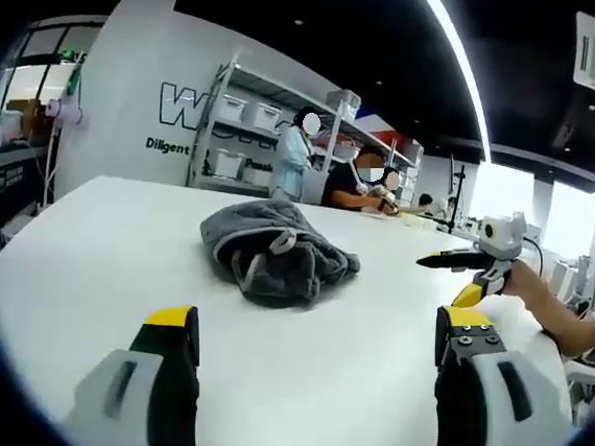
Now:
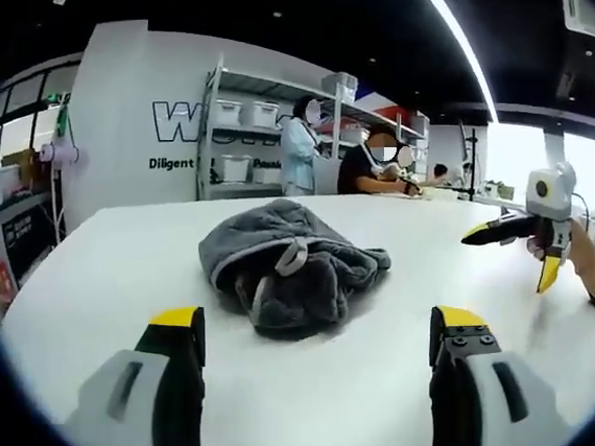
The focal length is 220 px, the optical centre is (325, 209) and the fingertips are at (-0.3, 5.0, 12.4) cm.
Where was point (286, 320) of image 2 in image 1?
[271, 289]
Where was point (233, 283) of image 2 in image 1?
[230, 257]
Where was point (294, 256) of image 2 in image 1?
[286, 240]
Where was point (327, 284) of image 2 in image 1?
[306, 266]
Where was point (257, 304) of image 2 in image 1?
[250, 273]
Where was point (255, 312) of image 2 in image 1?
[247, 280]
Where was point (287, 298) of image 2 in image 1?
[274, 272]
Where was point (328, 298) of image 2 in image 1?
[305, 277]
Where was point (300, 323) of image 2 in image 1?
[281, 294]
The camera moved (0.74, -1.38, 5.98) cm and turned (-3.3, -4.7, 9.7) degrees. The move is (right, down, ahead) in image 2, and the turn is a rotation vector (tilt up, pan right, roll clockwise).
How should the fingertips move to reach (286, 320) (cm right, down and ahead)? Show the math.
In image 1: (271, 289)
Lens distortion: too large to triangulate
Estimated depth ≈ 16.4 cm
Right of the camera ≈ -3.2 cm
Down from the camera ≈ 9.2 cm
From the fingertips = (right, down, depth) - fingertips = (-3.2, 9.2, 16.4) - (-0.3, 5.0, 12.4) = (-2.9, 4.2, 4.0) cm
If I closed now, would that point be between the fingertips? no
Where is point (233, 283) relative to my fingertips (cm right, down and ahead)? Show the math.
In image 1: (230, 257)
Lens distortion: large, but it has little effect on this depth
With the camera's turn undone = (230, 257) rotated by (3.3, 4.7, -9.7) degrees = (260, 256)
Shift in x = 260 - 233 = 27 px
Pixels from centre = 260 - 325 = -65 px
Depth = (focal length · move right - pixels from centre · move ahead) / shift = (220 · 0.74 - (-65) · 5.98) / 27 = (162.8 - (-388.7)) / 27 = 551.5 / 27 = 20.4 cm
Right of the camera ≈ -9.5 cm
Down from the camera ≈ 7.7 cm
From the fingertips = (right, down, depth) - fingertips = (-9.5, 7.7, 20.4) - (-0.3, 5.0, 12.4) = (-9.2, 2.7, 8.0) cm
If I closed now, would that point be between the fingertips? no
